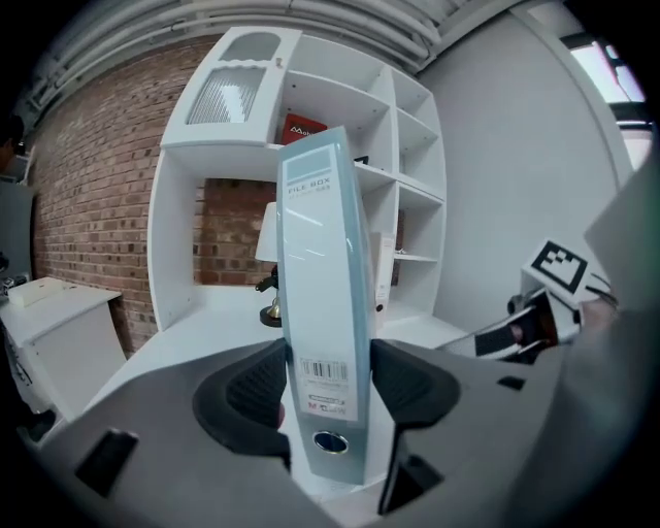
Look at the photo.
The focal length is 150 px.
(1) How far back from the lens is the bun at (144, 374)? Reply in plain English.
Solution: This image doesn't seem to have a bun in it.
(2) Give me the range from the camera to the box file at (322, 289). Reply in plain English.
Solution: The box file at (322, 289) sits 8.7cm from the camera.
